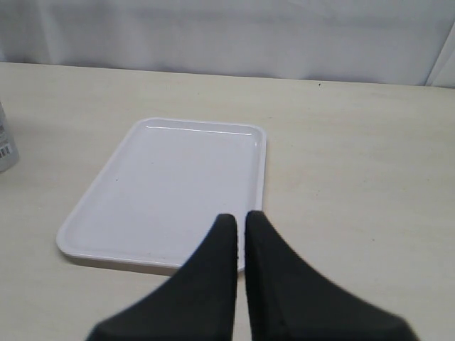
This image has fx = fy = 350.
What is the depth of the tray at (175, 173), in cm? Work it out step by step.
Actual size ≈ 20.0 cm
Opposite edges: (89, 186), (261, 200)
Apparent size = sqrt((261 - 89)^2 + (200 - 186)^2) = 173 px
Depth = focal length * actual size / apparent size = 350 * 20.0 / 173 = 40.5 cm
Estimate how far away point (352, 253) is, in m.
0.35
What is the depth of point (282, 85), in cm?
68.5
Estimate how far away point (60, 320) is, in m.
0.29
